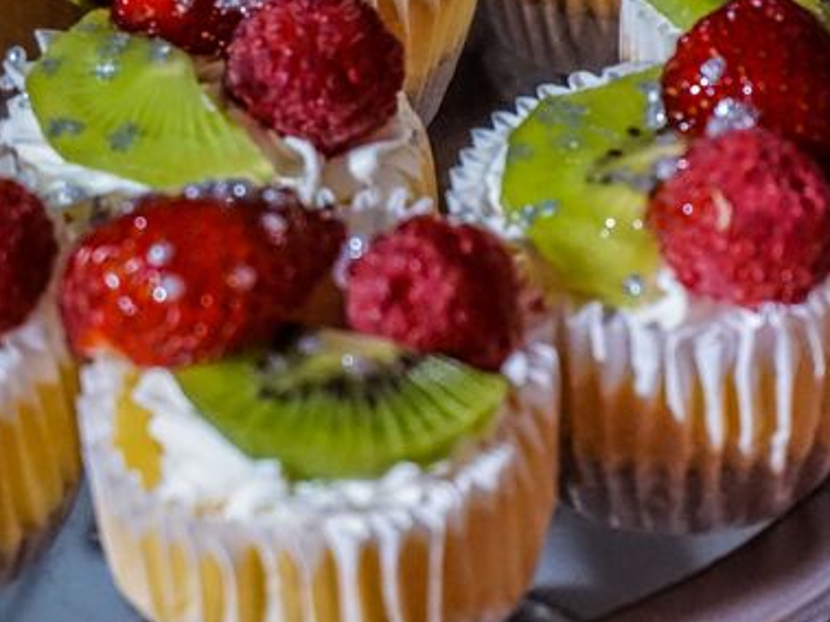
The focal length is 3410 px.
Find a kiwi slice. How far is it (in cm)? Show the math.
Location: (342, 406)
Edges: (185, 393), (500, 406)
Span in the image = √((500 − 185)² + (406 − 393)²) = 315 px
True span ≈ 3.3 cm
Depth = focal length × true span ÷ span in the image = 3410 × 3.3 ÷ 315 = 35.7 cm
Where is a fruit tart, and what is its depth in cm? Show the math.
Location: (704, 266)
Edges: (699, 25), (708, 528)
Span in the image = √((708 − 699)² + (528 − 25)²) = 503 px
True span ≈ 5.7 cm
Depth = focal length × true span ÷ span in the image = 3410 × 5.7 ÷ 503 = 38.6 cm
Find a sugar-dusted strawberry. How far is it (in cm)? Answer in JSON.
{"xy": [776, 88], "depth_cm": 39.0}
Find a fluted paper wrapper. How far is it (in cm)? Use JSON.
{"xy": [708, 373], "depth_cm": 38.1}
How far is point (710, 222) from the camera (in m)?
0.37
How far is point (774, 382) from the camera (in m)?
0.38
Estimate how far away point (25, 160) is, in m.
0.40
